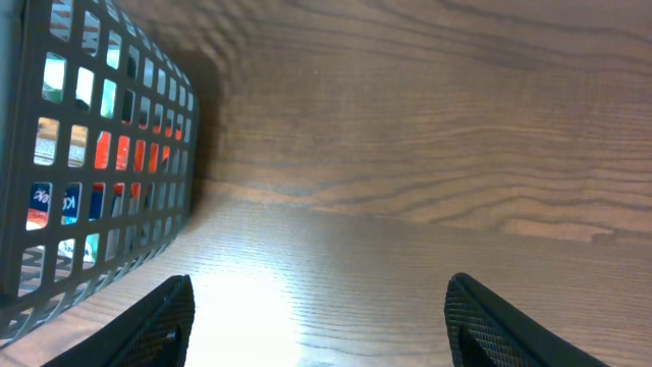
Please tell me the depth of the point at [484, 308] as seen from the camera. 7.2 centimetres
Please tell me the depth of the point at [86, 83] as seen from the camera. 20.4 centimetres
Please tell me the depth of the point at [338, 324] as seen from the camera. 39.8 centimetres
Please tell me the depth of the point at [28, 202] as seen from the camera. 16.0 centimetres
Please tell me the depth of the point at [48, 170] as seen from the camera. 17.7 centimetres
